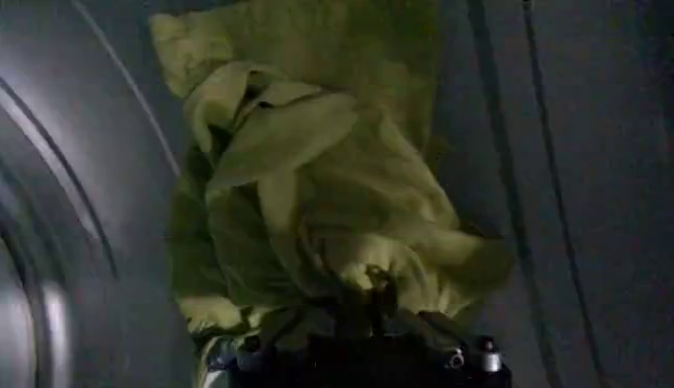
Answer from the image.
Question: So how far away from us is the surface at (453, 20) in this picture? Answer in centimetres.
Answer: Approximately 17.8 cm.

